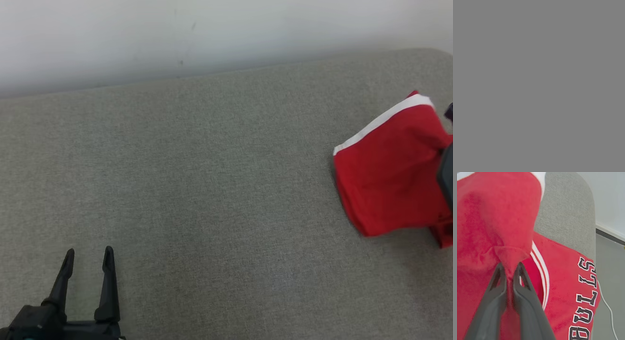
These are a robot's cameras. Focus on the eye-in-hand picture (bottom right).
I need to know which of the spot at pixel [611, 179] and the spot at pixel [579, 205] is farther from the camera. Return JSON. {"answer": "spot at pixel [611, 179]"}
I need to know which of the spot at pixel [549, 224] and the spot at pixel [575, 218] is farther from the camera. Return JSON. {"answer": "spot at pixel [575, 218]"}
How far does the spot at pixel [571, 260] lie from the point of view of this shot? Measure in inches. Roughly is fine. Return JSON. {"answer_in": 12}
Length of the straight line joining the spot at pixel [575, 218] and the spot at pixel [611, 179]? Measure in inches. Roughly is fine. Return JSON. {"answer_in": 12}
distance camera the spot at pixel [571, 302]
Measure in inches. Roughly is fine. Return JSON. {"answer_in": 11}
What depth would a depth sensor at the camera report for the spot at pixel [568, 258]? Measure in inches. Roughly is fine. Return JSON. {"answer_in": 12}
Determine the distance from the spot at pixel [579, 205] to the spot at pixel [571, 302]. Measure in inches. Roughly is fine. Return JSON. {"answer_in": 9}
